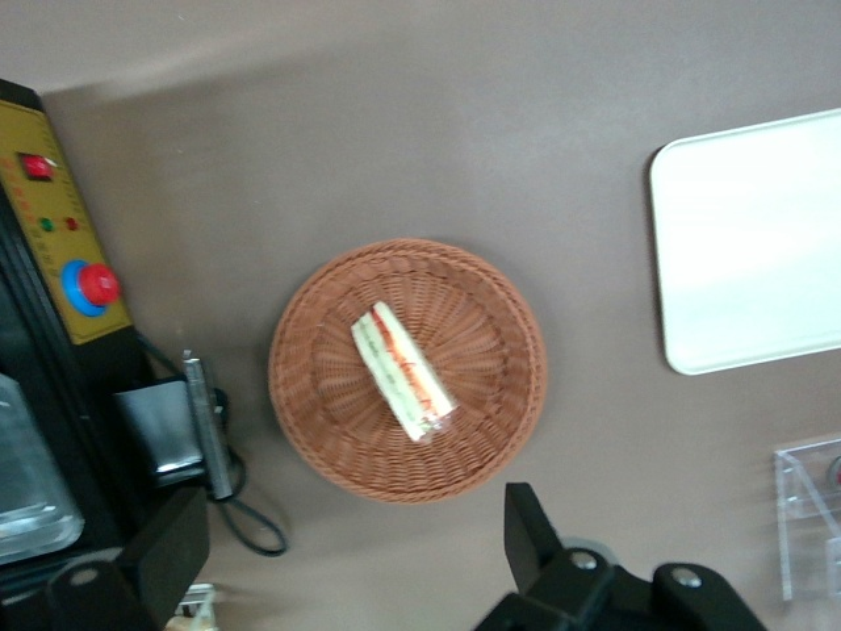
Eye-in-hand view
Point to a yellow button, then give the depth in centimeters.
Not in frame
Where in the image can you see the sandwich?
<401, 371>
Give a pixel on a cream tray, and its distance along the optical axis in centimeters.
<749, 251>, 57 cm
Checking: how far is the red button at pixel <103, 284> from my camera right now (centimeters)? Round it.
50 cm
